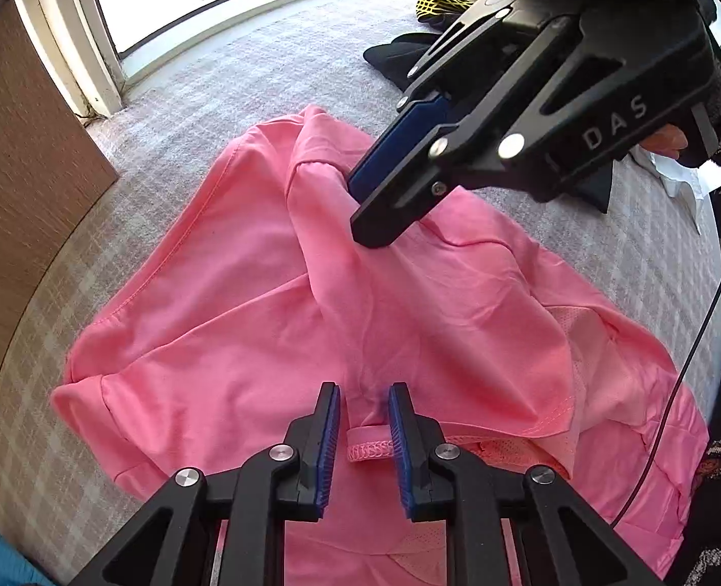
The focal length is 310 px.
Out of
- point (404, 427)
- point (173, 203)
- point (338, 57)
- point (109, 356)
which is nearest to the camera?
point (404, 427)

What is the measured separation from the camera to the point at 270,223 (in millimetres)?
146

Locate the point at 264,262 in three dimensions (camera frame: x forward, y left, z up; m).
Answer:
(0.141, 0.045, 0.014)

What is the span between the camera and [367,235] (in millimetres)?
113

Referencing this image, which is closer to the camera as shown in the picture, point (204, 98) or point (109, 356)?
point (109, 356)

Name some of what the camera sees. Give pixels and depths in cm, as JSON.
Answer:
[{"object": "pink shirt", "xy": [248, 321], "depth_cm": 13.3}]

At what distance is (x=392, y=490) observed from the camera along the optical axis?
0.119m

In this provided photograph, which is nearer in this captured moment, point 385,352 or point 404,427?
point 404,427

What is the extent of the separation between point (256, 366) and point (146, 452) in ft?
0.221

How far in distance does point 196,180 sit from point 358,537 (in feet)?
0.680

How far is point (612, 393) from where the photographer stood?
0.140m

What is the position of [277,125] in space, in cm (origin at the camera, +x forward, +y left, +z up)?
(15.6, 4.7, 9.6)

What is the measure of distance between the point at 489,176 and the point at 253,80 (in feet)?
0.698

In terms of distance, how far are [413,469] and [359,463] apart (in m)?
0.060

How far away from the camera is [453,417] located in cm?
12.8

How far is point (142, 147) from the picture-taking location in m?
0.160

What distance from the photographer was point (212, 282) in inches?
5.23

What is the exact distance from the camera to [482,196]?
0.599ft
